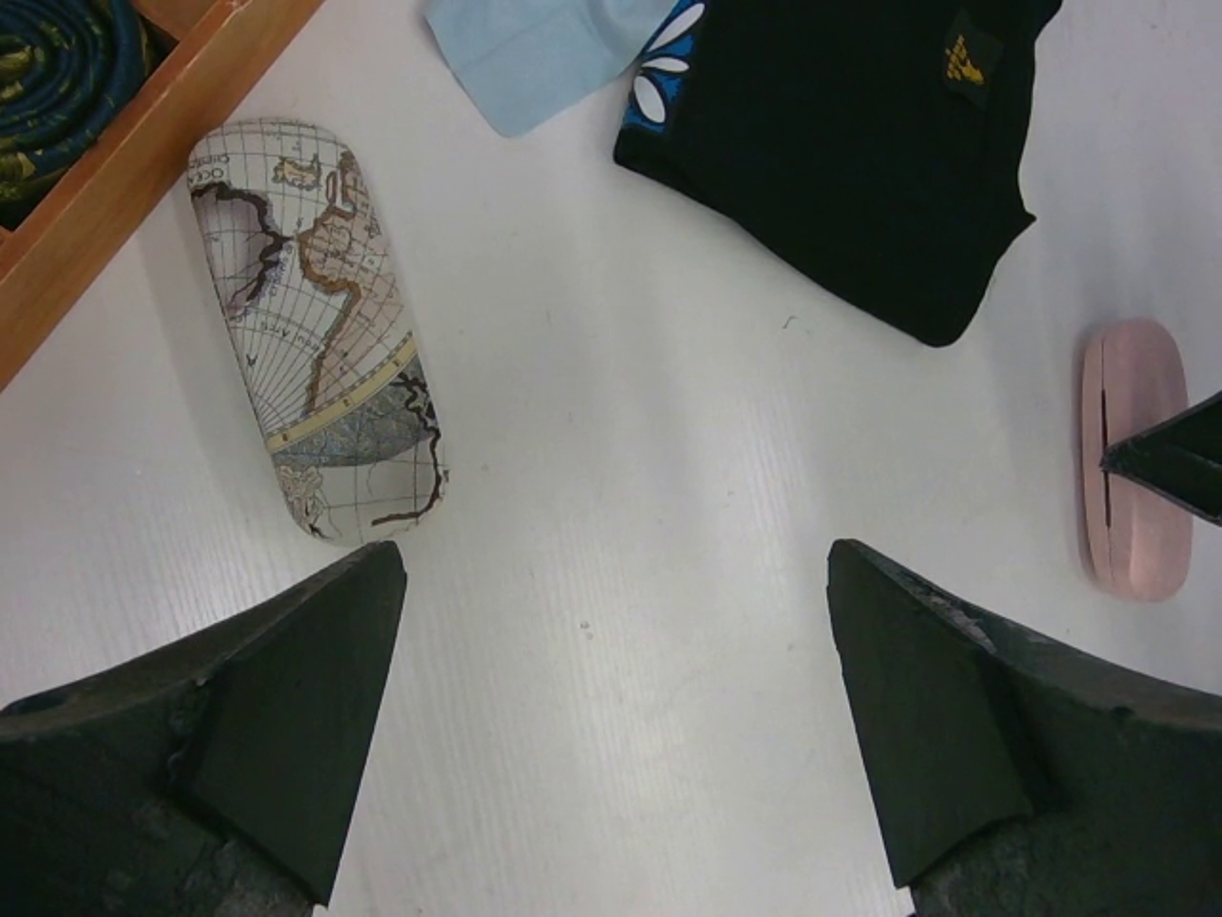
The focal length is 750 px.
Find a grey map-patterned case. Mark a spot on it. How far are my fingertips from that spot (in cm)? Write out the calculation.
Where the fingertips would meet: at (610, 553), depth ≈ 14.9 cm
Grey map-patterned case: at (316, 327), depth ≈ 25.7 cm
Forward = object depth - fingertip depth = 25.7 - 14.9 = 10.8 cm
Right of the fingertips ≈ -10.4 cm
Down from the fingertips ≈ -6.4 cm
Straight-line distance = √(forward² + right² + down²) = √(10.8² + (-10.4)² + (-6.4)²) = 16.3 cm
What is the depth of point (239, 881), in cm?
8.4
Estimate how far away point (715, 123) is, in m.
0.329
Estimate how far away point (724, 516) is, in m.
0.350
